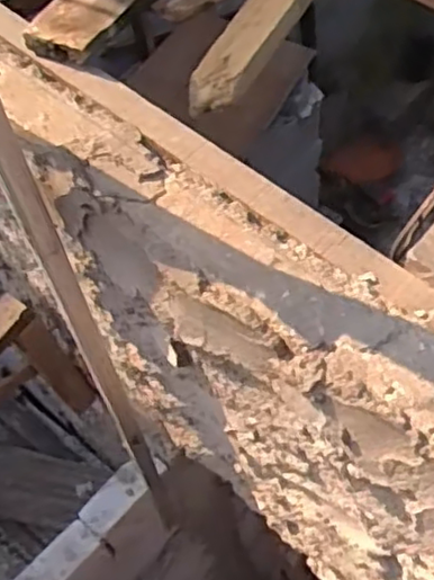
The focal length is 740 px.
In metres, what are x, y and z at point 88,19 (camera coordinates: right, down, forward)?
(-0.153, -0.320, 0.860)

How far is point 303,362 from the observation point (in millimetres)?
644

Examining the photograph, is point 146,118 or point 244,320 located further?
point 146,118

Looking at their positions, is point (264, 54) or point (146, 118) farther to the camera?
point (264, 54)

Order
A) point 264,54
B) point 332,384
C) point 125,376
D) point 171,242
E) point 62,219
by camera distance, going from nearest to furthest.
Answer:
point 332,384
point 171,242
point 62,219
point 264,54
point 125,376

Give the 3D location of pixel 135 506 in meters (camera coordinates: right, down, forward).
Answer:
(-0.166, 0.440, 1.577)

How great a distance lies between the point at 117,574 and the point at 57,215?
1.20 metres

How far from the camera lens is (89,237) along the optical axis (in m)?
0.80

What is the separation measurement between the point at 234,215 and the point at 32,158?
0.23 m

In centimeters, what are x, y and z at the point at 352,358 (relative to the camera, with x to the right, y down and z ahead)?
(11.4, 5.7, 62.2)

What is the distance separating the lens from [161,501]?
1.59 m

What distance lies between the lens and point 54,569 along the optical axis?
1.51 metres

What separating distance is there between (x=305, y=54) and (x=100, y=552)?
157.6 centimetres

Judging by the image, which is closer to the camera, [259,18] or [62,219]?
[62,219]

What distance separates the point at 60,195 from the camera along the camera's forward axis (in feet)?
2.53

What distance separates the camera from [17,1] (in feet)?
3.20

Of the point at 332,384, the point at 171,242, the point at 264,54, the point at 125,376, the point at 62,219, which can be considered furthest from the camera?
the point at 125,376

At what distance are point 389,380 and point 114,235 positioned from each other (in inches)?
12.07

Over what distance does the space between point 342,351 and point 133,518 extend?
1080mm

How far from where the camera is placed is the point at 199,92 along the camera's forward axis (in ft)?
2.98

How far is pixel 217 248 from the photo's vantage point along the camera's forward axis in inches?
27.60

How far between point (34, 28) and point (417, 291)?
1.752 feet

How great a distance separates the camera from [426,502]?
632 mm
